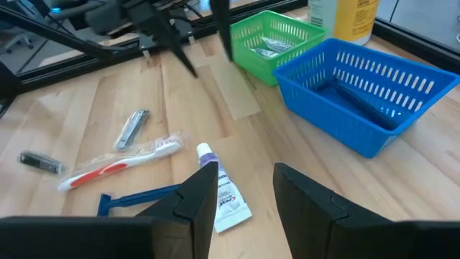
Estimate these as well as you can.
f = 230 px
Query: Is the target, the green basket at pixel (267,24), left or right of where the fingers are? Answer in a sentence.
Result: In the photo, the green basket at pixel (267,24) is found to the right of the gripper.
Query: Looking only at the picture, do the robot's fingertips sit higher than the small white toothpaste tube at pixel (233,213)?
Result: Yes.
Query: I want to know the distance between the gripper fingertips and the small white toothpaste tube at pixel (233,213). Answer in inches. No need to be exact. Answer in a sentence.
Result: The small white toothpaste tube at pixel (233,213) is located 5 in from the end effector's fingertips.
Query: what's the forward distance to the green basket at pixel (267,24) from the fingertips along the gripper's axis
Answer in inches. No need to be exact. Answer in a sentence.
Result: Measured along the approach axis, the fingertips are short of the green basket at pixel (267,24) by 15 in.
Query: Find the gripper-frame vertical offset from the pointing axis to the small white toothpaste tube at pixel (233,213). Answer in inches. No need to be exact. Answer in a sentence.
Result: The TCP, moving up or down in the end effector's frame to center on the small white toothpaste tube at pixel (233,213), needs to go 4 in down.
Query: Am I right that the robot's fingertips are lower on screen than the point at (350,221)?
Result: No.
